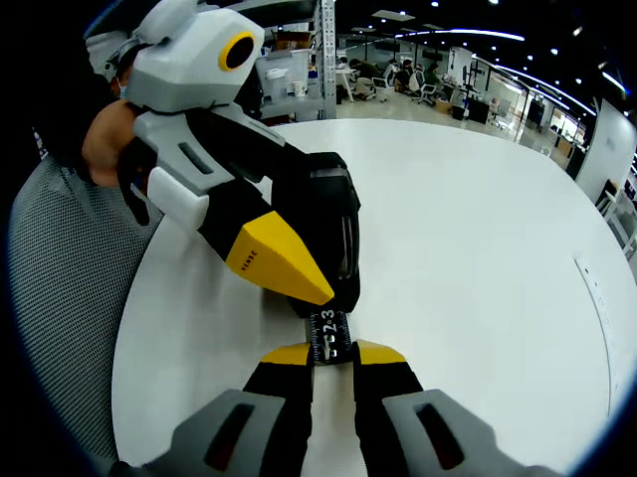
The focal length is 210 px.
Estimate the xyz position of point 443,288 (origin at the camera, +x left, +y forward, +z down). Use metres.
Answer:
(-0.093, 0.146, 0.035)

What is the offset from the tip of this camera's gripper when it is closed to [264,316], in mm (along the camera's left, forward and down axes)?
(48, 15, -10)

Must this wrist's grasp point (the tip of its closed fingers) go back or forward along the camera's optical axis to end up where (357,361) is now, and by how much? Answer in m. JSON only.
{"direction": "back", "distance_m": 0.038}

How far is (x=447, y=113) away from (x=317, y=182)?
4.619 m

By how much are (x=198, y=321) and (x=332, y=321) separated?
0.106m

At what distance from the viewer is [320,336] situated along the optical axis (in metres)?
0.114

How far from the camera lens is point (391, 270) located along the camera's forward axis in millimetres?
160

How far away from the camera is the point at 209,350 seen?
0.121 m

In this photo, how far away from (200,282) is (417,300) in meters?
0.178

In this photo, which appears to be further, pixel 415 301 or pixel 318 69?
pixel 318 69

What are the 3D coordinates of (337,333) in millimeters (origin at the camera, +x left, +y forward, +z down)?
(-7, 116, 52)

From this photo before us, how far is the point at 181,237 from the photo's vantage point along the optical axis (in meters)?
0.198

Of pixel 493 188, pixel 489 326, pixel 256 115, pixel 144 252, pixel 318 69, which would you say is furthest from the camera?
pixel 318 69

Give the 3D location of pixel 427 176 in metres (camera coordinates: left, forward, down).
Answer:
(-0.136, 0.251, -0.091)

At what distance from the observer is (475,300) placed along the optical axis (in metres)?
0.136

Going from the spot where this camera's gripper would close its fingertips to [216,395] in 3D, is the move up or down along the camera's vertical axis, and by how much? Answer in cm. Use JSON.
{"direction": "down", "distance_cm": 3.9}

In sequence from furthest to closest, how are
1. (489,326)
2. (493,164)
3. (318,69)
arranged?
1. (318,69)
2. (493,164)
3. (489,326)

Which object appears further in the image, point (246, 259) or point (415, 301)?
point (415, 301)

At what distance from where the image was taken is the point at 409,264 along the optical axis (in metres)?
0.163

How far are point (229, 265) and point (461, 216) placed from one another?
22.8 centimetres

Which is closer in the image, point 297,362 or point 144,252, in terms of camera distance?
point 297,362

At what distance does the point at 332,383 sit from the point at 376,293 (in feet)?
0.232

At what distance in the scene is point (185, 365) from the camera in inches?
4.37

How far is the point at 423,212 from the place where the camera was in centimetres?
20.4

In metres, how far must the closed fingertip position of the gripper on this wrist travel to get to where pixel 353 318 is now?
0.022

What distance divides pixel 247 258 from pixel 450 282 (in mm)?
152

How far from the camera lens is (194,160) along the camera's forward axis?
0.077 m
